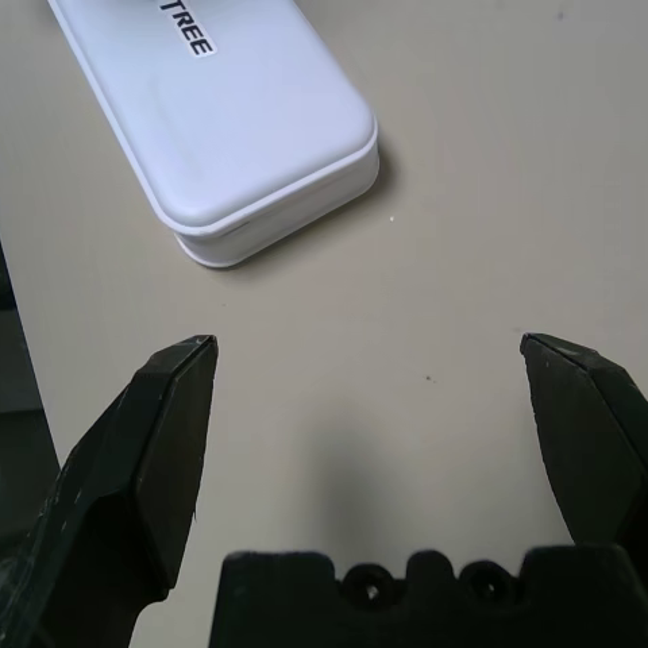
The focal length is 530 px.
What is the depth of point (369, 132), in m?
0.193
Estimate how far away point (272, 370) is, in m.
0.195
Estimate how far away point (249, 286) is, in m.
0.206
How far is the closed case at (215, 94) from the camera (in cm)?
20.7
